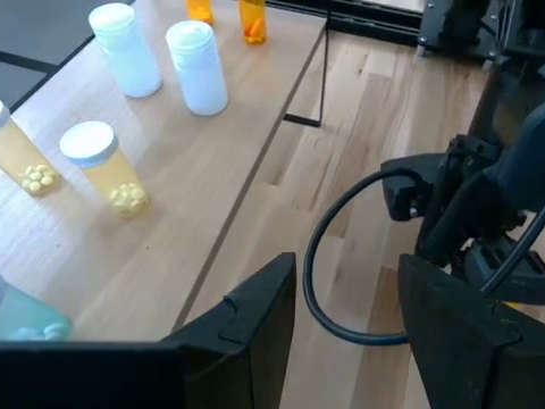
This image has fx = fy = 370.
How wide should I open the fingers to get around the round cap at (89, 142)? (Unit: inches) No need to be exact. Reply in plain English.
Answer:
Best guess: 1 in.
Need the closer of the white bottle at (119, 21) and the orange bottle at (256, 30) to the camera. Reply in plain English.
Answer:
Closer: the white bottle
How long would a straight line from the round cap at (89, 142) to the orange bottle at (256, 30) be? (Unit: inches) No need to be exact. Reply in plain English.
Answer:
roughly 8 in
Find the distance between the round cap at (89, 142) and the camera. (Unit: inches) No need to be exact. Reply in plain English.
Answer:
It's 8 in away.
